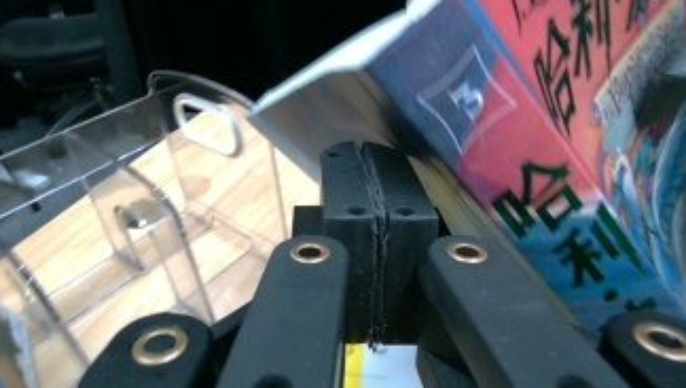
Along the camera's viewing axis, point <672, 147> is 159 millimeters out.
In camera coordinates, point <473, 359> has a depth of 61 millimeters.
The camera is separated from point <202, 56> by 1510 millimeters.
